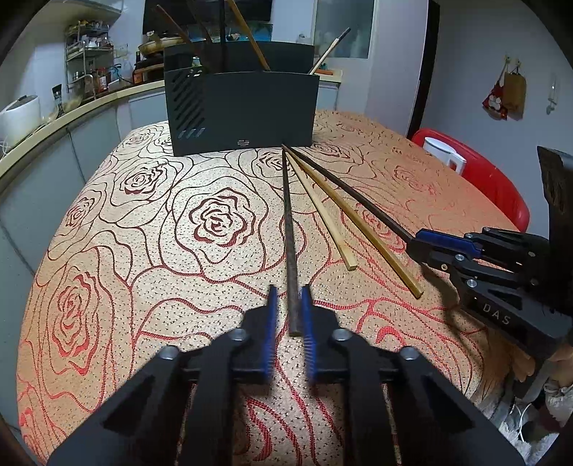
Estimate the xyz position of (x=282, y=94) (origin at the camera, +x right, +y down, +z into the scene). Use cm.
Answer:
(-0.5, -18.6, 26.0)

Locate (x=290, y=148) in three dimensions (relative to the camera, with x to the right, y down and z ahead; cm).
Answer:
(0.6, -12.2, 30.6)

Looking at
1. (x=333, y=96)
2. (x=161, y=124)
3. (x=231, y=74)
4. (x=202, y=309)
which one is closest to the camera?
(x=202, y=309)

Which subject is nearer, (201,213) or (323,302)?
(323,302)

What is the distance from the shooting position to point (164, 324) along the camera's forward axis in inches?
4.30

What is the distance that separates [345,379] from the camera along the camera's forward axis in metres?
0.061

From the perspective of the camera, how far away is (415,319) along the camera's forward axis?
122 millimetres

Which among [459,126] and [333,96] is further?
[459,126]

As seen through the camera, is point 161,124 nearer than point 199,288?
No

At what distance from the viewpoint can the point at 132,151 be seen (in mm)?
307

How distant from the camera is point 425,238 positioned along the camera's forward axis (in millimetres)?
161

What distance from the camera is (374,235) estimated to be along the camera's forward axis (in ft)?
0.578

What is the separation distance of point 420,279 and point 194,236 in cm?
17.9

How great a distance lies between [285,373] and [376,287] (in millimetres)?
83

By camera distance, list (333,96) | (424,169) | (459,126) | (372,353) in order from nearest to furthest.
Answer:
1. (372,353)
2. (424,169)
3. (333,96)
4. (459,126)

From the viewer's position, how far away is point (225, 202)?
0.201 m

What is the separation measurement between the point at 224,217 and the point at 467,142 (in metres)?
2.251

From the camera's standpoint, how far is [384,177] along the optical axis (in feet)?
0.887

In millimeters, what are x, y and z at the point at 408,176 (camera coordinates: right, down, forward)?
(179, -85, 287)

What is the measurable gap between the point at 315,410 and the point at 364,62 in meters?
1.169

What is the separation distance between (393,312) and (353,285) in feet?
0.110

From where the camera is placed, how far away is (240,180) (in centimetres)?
23.1

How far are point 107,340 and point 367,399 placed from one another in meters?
0.141
